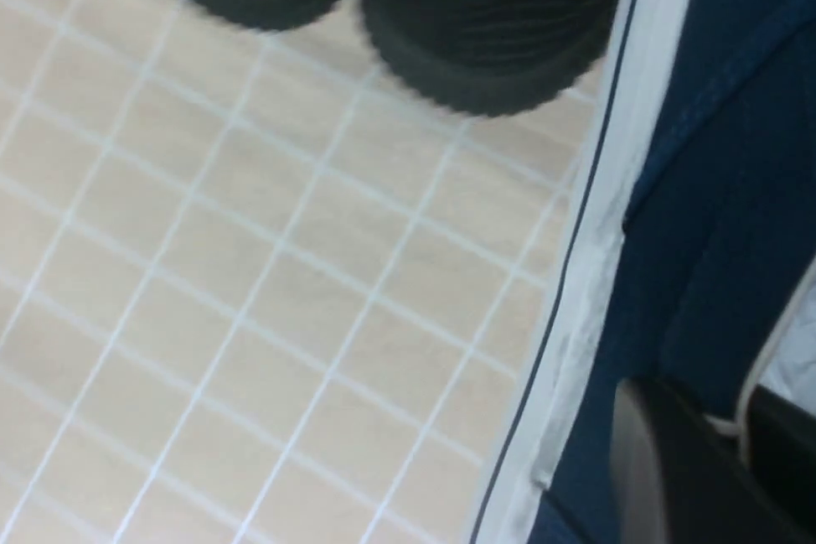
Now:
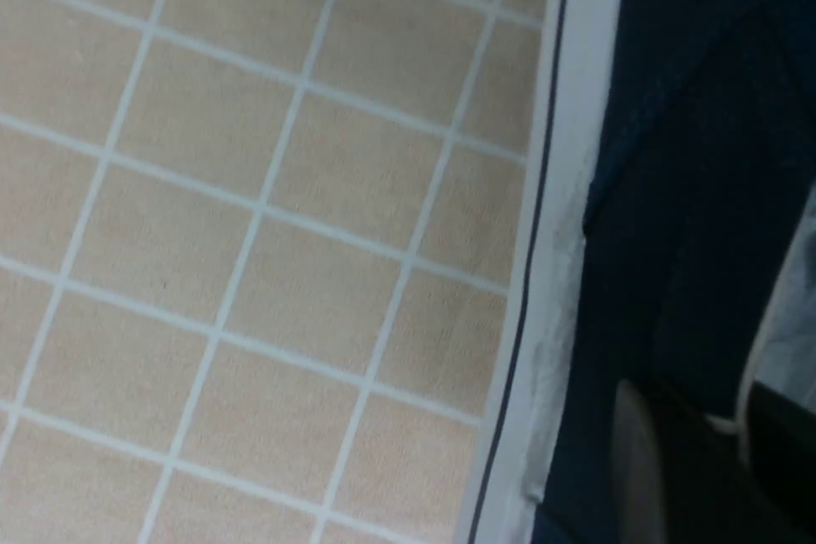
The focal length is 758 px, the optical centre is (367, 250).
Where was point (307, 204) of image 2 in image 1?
[360, 380]
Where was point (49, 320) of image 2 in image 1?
[184, 422]
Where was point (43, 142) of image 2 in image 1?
[201, 305]
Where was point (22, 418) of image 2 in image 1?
[156, 482]
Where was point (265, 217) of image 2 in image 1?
[330, 382]
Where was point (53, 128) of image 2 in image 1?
[208, 297]
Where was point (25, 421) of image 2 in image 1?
[158, 484]
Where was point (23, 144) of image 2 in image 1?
[189, 304]
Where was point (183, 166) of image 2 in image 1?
[284, 337]
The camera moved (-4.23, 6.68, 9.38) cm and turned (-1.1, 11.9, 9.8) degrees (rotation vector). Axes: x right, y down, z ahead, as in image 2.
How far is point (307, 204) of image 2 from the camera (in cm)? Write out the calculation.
Match in image 1: (360, 380)
Lens distortion: small
With the camera's turn undone = (360, 380) rotated by (1.1, -11.9, -9.8) degrees = (223, 381)
Disparity in y = 381 - 204 = 177 px
Pixels from centre = 381 - 250 = 131 px
Depth = (focal length * move down - pixels from centre * move ahead) / disparity = (758 * 6.68 - 131 * 9.38) / 177 = (5063.44 - 1228.78) / 177 = 3834.66 / 177 = 21.7 cm
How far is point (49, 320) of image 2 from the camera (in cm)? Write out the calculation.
Match in image 1: (184, 422)
Lens distortion: small
With the camera's turn undone = (184, 422) rotated by (1.1, -11.9, -9.8) degrees = (42, 463)
Disparity in y = 463 - 320 = 143 px
Pixels from centre = 463 - 250 = 213 px
Depth = (focal length * move down - pixels from centre * move ahead) / disparity = (758 * 6.68 - 213 * 9.38) / 143 = (5063.44 - 1997.94) / 143 = 3065.5 / 143 = 21.4 cm
